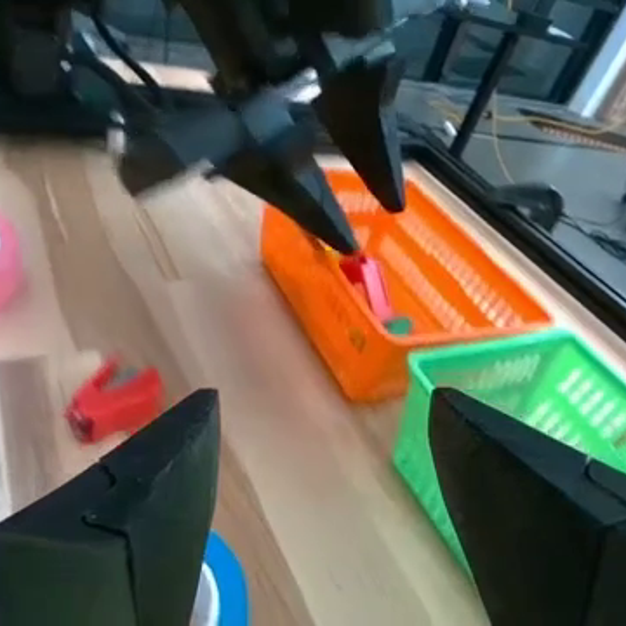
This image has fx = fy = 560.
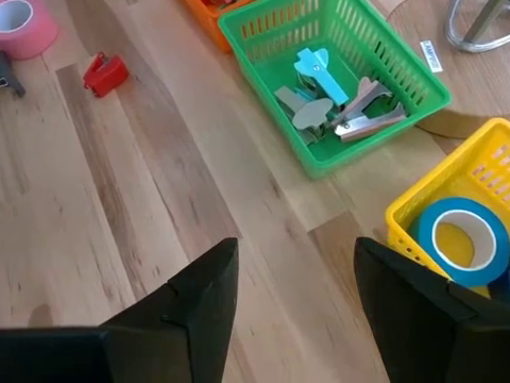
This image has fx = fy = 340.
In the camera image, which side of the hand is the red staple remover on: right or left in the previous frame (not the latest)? Left
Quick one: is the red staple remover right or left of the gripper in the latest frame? Left
